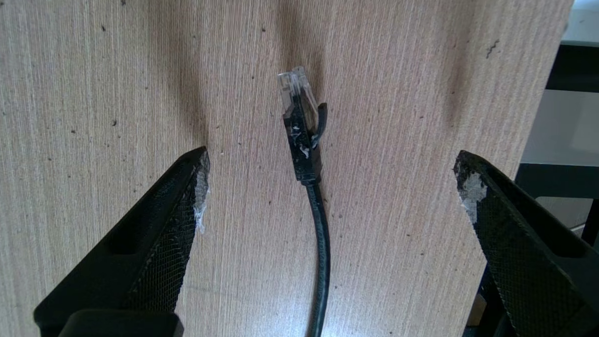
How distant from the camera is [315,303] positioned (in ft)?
0.503

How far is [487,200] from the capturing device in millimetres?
96

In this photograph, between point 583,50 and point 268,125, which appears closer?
point 268,125

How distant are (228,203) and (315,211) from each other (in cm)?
3.7

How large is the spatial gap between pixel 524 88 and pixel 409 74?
1.88 inches

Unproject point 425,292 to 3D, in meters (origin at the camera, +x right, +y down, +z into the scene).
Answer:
(0.060, 0.059, 0.153)

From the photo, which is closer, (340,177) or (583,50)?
(340,177)

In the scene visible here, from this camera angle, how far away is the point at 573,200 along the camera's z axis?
229 mm

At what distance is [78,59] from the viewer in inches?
4.79

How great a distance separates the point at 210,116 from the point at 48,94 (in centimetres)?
6.2

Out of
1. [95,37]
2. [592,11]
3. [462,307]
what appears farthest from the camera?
[592,11]

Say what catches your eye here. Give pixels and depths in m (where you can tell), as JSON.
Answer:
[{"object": "bench", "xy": [85, 89], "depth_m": 0.125}, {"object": "ethernet cable", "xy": [318, 228]}]

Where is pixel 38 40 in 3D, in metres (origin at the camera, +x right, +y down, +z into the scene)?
(-0.095, -0.047, 0.120)

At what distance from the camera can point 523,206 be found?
8.7 centimetres

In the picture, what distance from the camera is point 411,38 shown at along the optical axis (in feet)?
0.399

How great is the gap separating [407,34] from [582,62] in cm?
16.9

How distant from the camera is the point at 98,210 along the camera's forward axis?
0.138m

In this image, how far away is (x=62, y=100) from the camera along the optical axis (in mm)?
126
